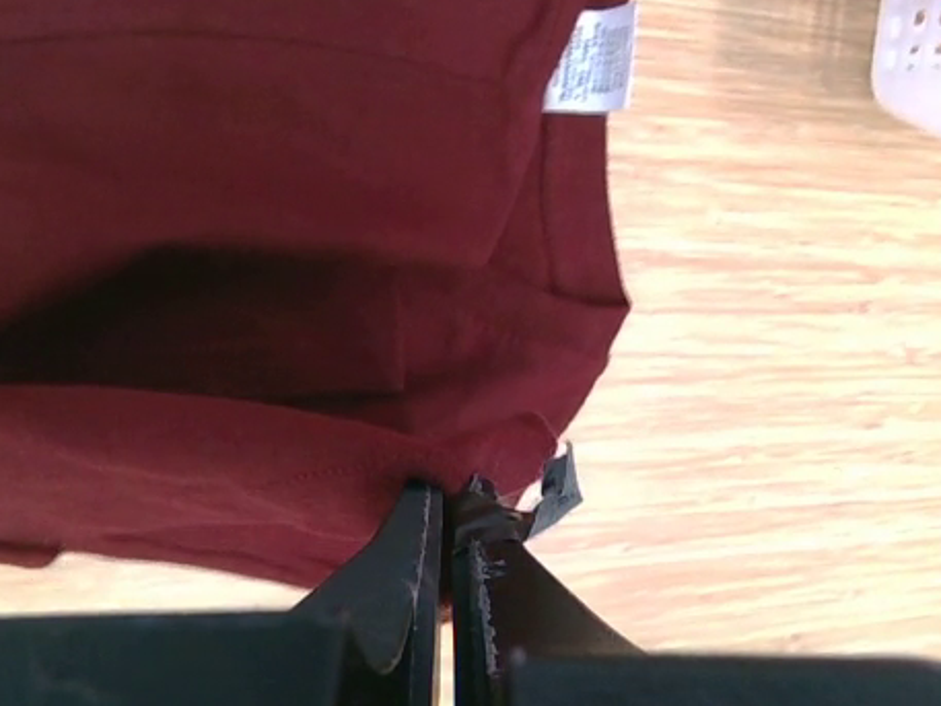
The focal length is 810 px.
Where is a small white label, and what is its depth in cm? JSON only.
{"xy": [596, 68], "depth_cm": 24.7}
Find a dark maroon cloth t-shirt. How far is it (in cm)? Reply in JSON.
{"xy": [206, 233], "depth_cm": 23.9}
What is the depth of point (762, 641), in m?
0.373
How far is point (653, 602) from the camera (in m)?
0.347
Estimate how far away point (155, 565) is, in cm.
27.6
